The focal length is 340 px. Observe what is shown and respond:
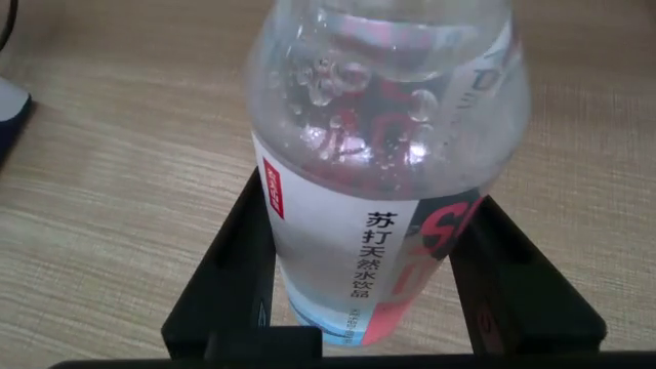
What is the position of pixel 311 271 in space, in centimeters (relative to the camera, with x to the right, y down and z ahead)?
(-0.4, 2.4, 9.2)

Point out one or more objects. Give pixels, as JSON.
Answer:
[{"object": "clear plastic water bottle", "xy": [379, 154]}]

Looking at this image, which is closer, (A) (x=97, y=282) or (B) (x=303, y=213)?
(B) (x=303, y=213)

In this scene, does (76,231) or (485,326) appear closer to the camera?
(485,326)

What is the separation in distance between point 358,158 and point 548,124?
232mm

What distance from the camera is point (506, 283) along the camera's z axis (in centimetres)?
7.3

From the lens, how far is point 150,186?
0.801ft

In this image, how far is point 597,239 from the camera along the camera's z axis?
20.6 cm

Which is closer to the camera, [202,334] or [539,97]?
[202,334]

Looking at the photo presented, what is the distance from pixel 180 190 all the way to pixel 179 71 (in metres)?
0.109

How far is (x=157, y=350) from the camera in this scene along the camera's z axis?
20.3 centimetres

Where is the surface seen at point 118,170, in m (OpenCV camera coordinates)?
(-0.157, -0.009, 0.251)

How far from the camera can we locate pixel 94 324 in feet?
0.696

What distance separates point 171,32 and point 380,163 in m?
0.309

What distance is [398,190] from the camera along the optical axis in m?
0.062

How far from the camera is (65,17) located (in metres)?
0.317

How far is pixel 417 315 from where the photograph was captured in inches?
7.82

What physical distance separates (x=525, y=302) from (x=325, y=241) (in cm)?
4.4
